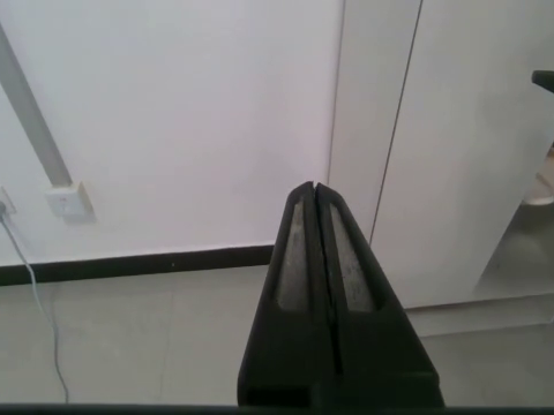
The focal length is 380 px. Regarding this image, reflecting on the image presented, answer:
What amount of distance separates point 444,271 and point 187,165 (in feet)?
1.606

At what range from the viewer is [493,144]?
45.2cm

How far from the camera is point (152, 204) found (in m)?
0.752

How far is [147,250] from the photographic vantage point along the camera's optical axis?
82.4 centimetres

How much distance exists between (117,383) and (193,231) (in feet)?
1.064

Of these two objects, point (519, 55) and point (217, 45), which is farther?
point (217, 45)

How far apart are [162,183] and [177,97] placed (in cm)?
17.7

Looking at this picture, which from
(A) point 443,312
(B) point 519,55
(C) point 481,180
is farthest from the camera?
(A) point 443,312

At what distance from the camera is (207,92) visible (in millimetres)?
627

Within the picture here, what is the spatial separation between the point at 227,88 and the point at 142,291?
0.488 meters

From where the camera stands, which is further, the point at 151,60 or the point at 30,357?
the point at 30,357

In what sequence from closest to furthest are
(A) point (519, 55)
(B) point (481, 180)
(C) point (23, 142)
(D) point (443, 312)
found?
(A) point (519, 55)
(B) point (481, 180)
(C) point (23, 142)
(D) point (443, 312)

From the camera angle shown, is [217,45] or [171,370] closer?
[217,45]

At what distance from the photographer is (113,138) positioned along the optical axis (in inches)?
25.85

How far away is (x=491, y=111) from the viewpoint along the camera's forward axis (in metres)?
0.420

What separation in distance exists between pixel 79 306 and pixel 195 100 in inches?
20.51

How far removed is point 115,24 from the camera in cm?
55.1

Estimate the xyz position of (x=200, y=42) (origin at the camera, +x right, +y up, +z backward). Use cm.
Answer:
(-11.7, 25.3, -57.8)

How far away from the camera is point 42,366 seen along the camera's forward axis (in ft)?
2.406

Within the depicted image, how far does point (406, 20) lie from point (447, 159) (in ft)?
0.599

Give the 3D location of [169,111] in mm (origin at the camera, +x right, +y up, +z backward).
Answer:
(-182, 162, -639)

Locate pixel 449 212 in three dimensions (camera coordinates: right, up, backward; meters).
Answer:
(0.241, -0.007, -0.522)

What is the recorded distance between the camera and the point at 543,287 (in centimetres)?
70.9
